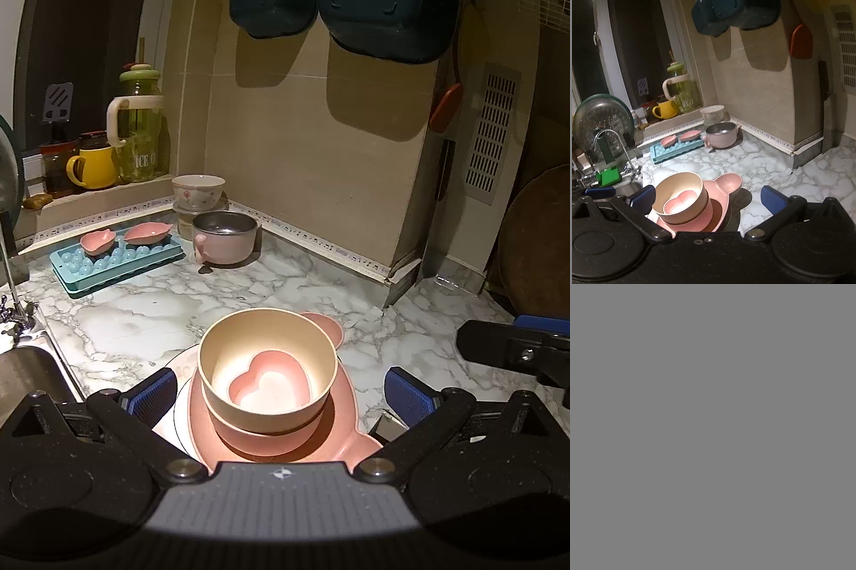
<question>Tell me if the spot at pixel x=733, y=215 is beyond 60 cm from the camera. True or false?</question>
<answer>false</answer>
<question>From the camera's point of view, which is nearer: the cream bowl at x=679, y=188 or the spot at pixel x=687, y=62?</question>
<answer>the cream bowl at x=679, y=188</answer>
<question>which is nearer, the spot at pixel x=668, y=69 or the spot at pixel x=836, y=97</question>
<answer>the spot at pixel x=836, y=97</answer>
